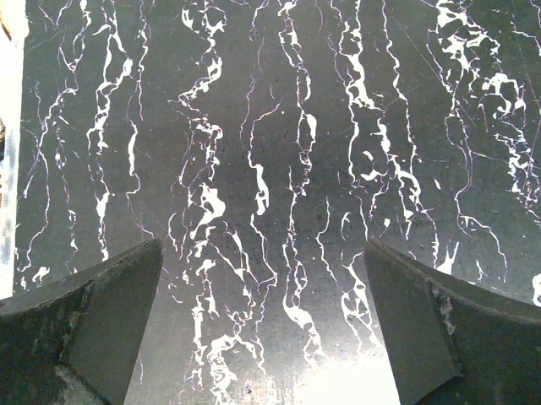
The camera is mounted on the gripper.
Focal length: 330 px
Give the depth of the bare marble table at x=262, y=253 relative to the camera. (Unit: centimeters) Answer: 33
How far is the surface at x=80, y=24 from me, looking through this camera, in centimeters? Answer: 40
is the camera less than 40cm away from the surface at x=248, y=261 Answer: Yes.
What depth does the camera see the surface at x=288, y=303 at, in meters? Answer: 0.32
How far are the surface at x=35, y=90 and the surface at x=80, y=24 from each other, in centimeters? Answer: 10
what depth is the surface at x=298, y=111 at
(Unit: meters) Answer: 0.34
